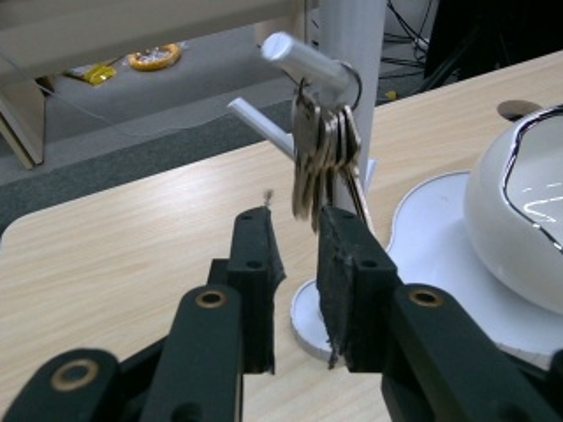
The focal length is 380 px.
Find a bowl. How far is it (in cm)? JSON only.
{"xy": [549, 199], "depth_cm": 26.8}
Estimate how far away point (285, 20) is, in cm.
166.6
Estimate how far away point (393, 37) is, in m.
2.036
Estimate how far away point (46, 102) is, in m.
1.929
